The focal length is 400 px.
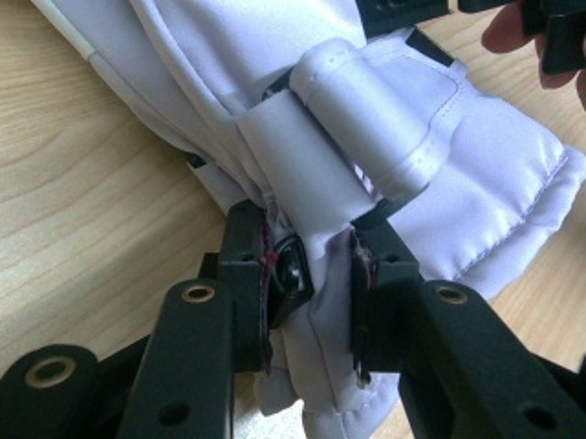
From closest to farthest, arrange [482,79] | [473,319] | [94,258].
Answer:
[473,319], [94,258], [482,79]

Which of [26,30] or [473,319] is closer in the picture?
[473,319]

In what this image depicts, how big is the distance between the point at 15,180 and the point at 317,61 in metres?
0.09

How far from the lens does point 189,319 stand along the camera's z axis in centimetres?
6.5

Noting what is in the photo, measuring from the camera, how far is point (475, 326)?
0.07 m

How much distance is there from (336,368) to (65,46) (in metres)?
0.13

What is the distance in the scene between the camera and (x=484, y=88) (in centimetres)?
23.3

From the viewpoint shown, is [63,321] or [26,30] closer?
[63,321]

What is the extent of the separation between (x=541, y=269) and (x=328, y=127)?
16.5 cm

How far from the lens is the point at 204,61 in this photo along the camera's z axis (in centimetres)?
8.3

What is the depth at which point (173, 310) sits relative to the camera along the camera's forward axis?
0.07 m

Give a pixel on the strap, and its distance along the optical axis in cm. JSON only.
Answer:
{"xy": [361, 117], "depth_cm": 7.4}

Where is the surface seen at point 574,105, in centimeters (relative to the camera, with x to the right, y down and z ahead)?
(18.0, -7.4, 26.7)

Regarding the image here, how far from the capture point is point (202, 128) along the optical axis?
0.09 m

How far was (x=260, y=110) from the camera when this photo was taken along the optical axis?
7.9cm

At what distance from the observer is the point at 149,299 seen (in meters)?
0.11

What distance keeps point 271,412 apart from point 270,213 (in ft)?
0.15

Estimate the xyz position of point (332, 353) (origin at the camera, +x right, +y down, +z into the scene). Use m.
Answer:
(0.008, 0.030, 0.088)
